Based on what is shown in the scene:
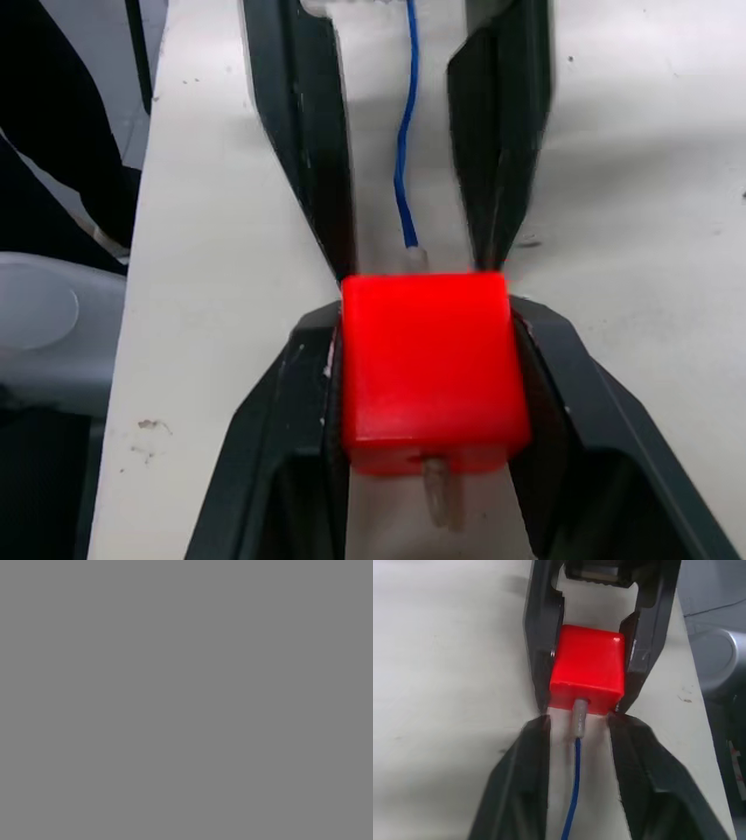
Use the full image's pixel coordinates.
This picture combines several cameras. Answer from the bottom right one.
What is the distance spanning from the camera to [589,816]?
91 millimetres

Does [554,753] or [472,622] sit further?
[472,622]

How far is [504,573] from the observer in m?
0.144

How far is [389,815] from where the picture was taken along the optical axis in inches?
3.52

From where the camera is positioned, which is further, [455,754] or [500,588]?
[500,588]

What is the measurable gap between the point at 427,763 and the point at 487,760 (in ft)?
0.082

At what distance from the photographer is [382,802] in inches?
3.58

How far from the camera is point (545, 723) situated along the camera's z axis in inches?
3.31

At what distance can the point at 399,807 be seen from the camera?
0.298 ft

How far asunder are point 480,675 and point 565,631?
0.049 metres

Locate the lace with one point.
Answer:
(575, 794)

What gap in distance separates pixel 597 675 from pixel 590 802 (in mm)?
52

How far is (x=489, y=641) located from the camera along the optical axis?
0.123 m

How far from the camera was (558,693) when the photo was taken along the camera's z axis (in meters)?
0.099

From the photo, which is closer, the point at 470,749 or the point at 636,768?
the point at 636,768

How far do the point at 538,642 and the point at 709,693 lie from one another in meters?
0.287

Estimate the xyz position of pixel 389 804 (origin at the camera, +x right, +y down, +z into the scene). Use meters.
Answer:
(-0.068, 0.042, 0.091)

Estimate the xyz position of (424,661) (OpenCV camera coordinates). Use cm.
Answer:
(-6.8, -1.9, 11.6)
